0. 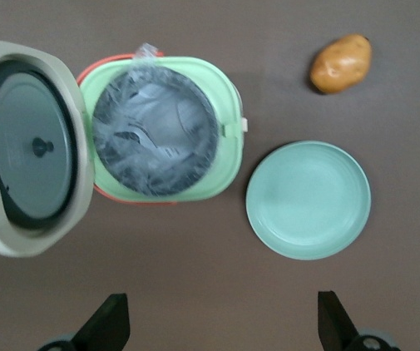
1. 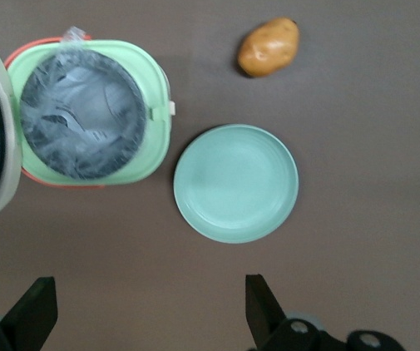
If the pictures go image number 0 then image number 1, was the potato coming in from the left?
no
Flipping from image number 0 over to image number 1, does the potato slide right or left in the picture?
left
